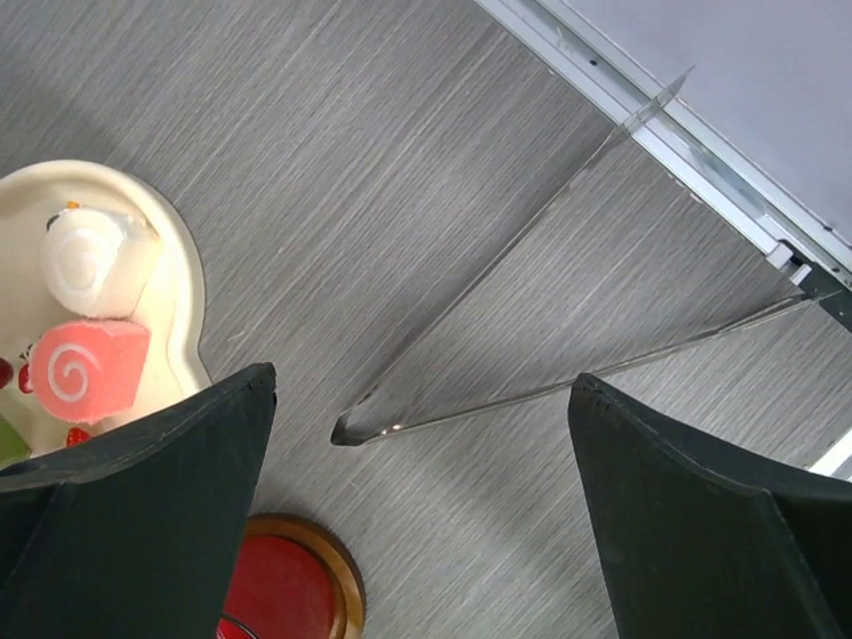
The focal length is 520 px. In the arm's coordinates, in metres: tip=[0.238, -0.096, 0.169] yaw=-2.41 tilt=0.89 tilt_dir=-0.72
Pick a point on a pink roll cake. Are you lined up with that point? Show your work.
Pink roll cake: pixel (91, 372)
Spot straight below the gripper: (460, 353)
Gap right in the picture: about -0.203 m
Gap up in the picture: about -0.012 m
Picture right, in the arm's axes = (cos(yaw), sin(yaw)) = (cos(-2.41), sin(-2.41)) = (-0.744, -0.668)
Picture up, in the arm's axes = (-sin(yaw), cos(yaw)) = (0.668, -0.744)
Move = gap right * picture right + gap up * picture up = -0.203 * (-0.744, -0.668) + (-0.012) * (0.668, -0.744) = (0.143, 0.145) m
New position = tip + move = (0.238, -0.096) + (0.143, 0.145) = (0.381, 0.049) m
Length of the move = sqrt(0.143^2 + 0.145^2) = 0.204 m
Lined up (within 0.02 m)? 0.204 >= 0.02, so no
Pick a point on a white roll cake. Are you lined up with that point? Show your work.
White roll cake: pixel (81, 260)
Spot straight below the gripper: (460, 353)
Gap right in the picture: about -0.207 m
Gap up in the picture: about 0.050 m
Picture right, in the arm's axes = (cos(yaw), sin(yaw)) = (cos(-2.41), sin(-2.41)) = (-0.744, -0.668)
Picture up, in the arm's axes = (-sin(yaw), cos(yaw)) = (0.668, -0.744)
Move = gap right * picture right + gap up * picture up = -0.207 * (-0.744, -0.668) + 0.050 * (0.668, -0.744) = (0.187, 0.101) m
New position = tip + move = (0.238, -0.096) + (0.187, 0.101) = (0.425, 0.005) m
Length of the move = sqrt(0.187^2 + 0.101^2) = 0.213 m
Lined up (within 0.02 m)? 0.213 >= 0.02, so no
